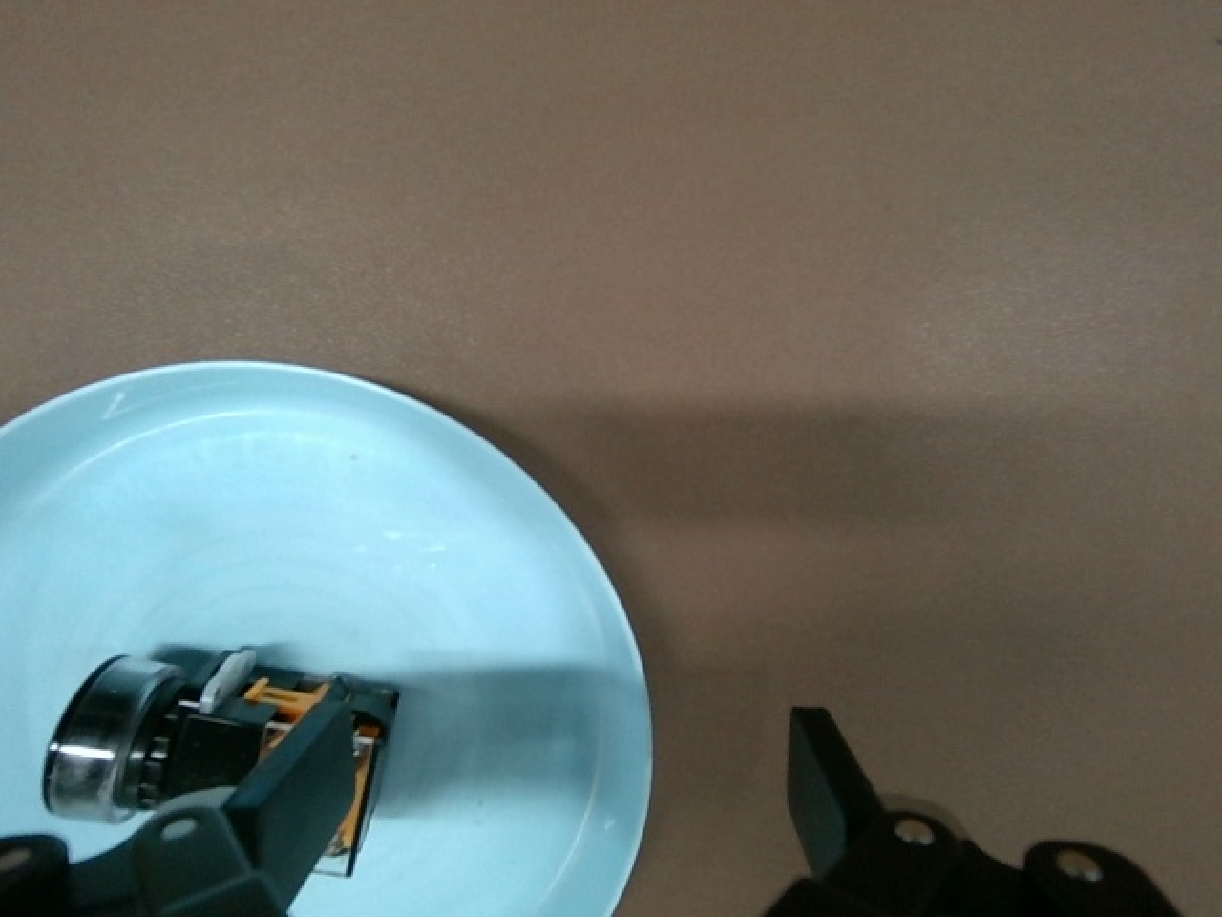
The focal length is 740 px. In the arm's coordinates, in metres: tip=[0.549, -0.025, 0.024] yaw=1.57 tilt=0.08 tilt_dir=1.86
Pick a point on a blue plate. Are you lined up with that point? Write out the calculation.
Blue plate: at (287, 516)
Going straight down, the gripper lands at: (569, 705)
Offset right in the image ~ -0.068 m
Offset up in the image ~ 0.050 m
Image right, in the arm's axes = (cos(yaw), sin(yaw)) = (cos(1.57), sin(1.57)) = (0.001, 1.000)
Image up, in the arm's axes = (-sin(yaw), cos(yaw)) = (-1.000, 0.001)
Move = offset right * image right + offset up * image up = -0.068 * (0.001, 1.000) + 0.050 * (-1.000, 0.001) = (-0.050, -0.068) m
Target = tip + move = (0.549, -0.025) + (-0.050, -0.068) = (0.499, -0.093) m
Length of the move = sqrt((-0.050)**2 + (-0.068)**2) = 0.084 m
Lined up (within 0.02 m)? 0.084 >= 0.02, so no
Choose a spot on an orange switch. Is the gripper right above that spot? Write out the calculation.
Orange switch: at (191, 736)
Going straight down, the gripper lands at: (569, 705)
Offset right in the image ~ -0.081 m
Offset up in the image ~ 0.007 m, after correcting for the viewing angle (in raw pixels, the point is below the landing spot)
Image right, in the arm's axes = (cos(yaw), sin(yaw)) = (cos(1.57), sin(1.57)) = (0.001, 1.000)
Image up, in the arm's axes = (-sin(yaw), cos(yaw)) = (-1.000, 0.001)
Move = offset right * image right + offset up * image up = -0.081 * (0.001, 1.000) + 0.007 * (-1.000, 0.001) = (-0.007, -0.081) m
Target = tip + move = (0.549, -0.025) + (-0.007, -0.081) = (0.542, -0.106) m
Length of the move = sqrt((-0.007)**2 + (-0.081)**2) = 0.081 m
Lined up (within 0.02 m)? 0.081 >= 0.02, so no
